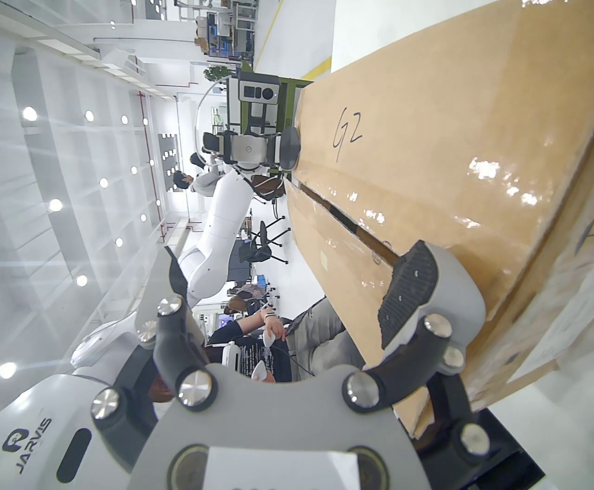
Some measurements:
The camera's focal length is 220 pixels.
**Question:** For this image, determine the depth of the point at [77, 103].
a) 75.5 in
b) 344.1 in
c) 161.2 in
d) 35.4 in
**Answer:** c

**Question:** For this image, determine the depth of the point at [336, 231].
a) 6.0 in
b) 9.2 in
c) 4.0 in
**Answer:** b

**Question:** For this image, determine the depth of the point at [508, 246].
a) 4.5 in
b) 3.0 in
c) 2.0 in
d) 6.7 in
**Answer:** b

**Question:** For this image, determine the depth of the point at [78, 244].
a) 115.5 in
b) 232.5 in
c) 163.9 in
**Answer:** c

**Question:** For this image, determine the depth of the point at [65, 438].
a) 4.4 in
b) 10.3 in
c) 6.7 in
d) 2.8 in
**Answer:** b

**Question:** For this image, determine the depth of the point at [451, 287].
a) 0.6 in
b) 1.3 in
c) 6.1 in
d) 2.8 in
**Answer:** d

